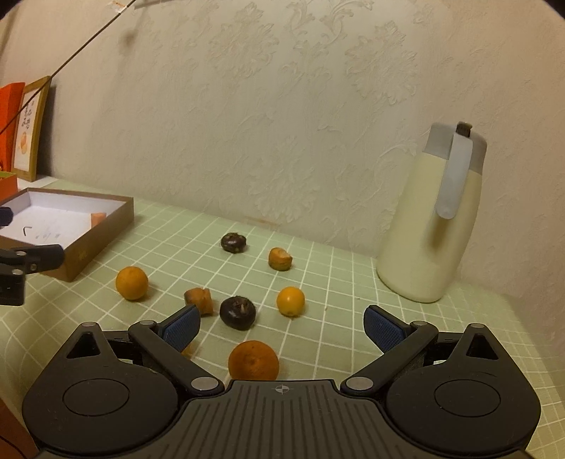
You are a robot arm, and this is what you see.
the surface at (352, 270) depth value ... 0.429 m
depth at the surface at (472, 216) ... 0.310 m
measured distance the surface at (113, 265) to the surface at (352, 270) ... 0.371 m
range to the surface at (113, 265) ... 0.314 m
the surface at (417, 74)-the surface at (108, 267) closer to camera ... the surface at (108, 267)
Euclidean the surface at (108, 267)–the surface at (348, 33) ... 0.546 m
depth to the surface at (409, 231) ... 0.355 m
